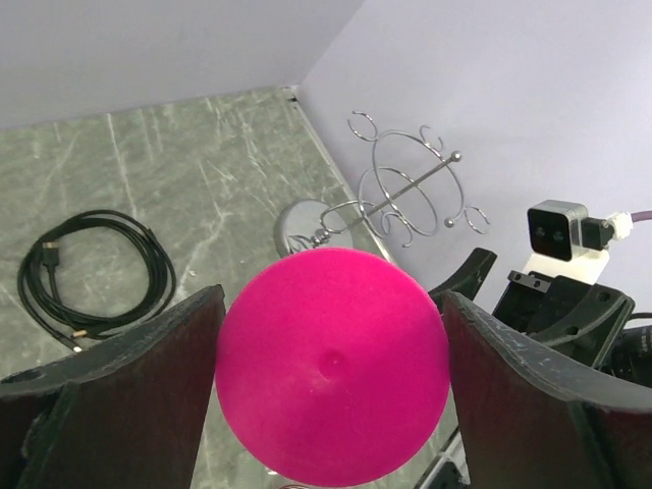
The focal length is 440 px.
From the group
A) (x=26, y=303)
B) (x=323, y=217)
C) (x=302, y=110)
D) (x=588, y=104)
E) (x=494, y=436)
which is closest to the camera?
(x=494, y=436)

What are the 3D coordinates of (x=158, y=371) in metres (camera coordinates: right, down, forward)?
(-0.037, 0.028, 0.098)

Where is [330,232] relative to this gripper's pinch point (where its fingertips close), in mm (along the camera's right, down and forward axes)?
(5, -38, 582)

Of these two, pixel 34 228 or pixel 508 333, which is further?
pixel 34 228

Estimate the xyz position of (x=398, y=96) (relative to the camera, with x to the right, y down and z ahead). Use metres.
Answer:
(0.126, -0.254, 0.749)

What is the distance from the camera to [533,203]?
66.0cm

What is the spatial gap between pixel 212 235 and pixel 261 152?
0.191 m

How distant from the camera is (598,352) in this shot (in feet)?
0.867

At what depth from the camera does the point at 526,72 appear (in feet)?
1.972

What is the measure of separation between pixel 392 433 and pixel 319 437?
0.022m

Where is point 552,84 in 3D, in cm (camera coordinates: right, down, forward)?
(31.2, -22.1, 58.4)

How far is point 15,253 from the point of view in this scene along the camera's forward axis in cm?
50.5

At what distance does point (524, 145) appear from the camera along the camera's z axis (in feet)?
2.096

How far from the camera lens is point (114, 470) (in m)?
0.081

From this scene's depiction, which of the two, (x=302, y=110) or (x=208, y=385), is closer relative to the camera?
(x=208, y=385)

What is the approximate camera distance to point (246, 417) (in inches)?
5.41

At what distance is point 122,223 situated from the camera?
56.9cm

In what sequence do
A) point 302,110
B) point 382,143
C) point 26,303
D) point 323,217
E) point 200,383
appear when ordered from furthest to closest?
point 302,110, point 382,143, point 323,217, point 26,303, point 200,383

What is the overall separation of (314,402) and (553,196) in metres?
0.619

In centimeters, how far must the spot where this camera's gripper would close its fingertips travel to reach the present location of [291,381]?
3.0

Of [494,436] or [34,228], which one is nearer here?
[494,436]

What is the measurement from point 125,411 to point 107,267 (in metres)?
0.519

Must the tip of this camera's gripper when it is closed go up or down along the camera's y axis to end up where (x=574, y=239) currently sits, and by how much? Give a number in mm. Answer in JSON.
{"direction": "up", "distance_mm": 22}

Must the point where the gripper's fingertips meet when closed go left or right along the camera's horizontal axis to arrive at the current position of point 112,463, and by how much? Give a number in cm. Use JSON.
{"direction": "left", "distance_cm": 4.2}

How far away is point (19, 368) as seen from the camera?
46.7 centimetres

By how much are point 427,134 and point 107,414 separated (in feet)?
2.385

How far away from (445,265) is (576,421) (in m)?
0.772
